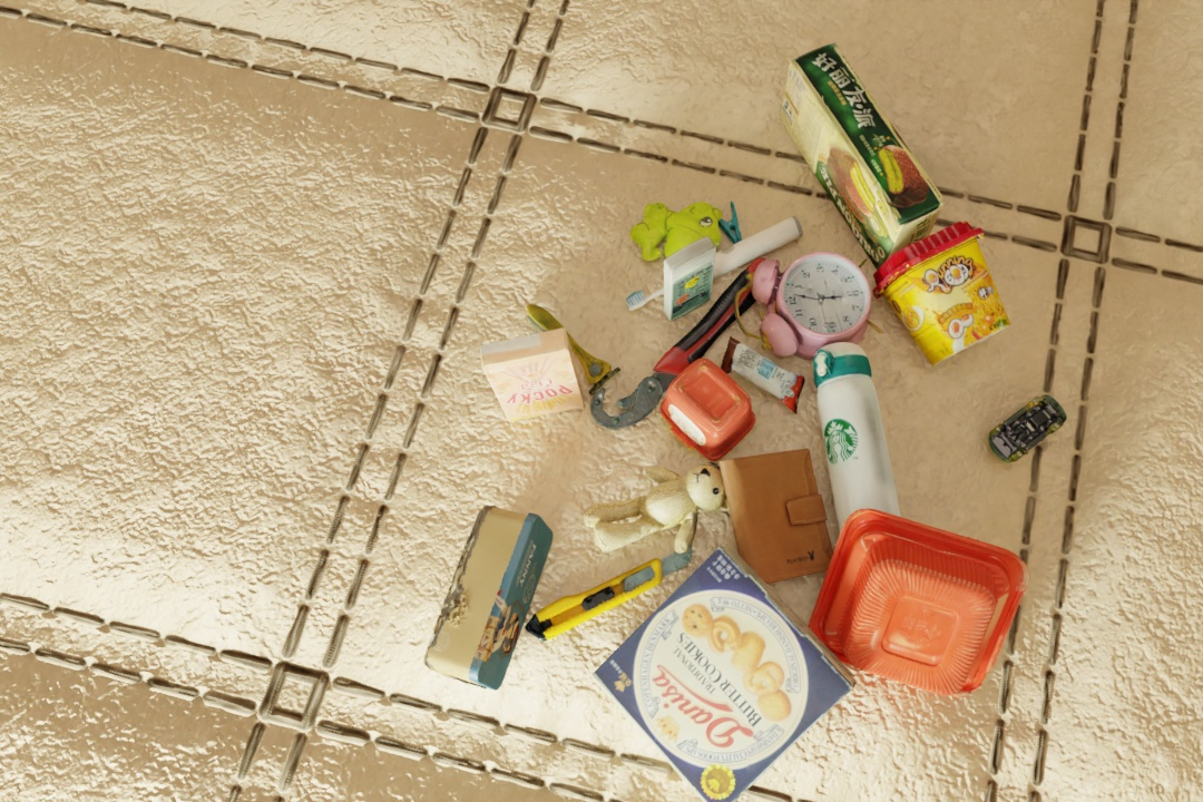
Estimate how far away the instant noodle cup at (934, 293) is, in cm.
111.8
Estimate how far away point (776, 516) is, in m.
1.031
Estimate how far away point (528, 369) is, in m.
1.029
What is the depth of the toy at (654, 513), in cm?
104.8
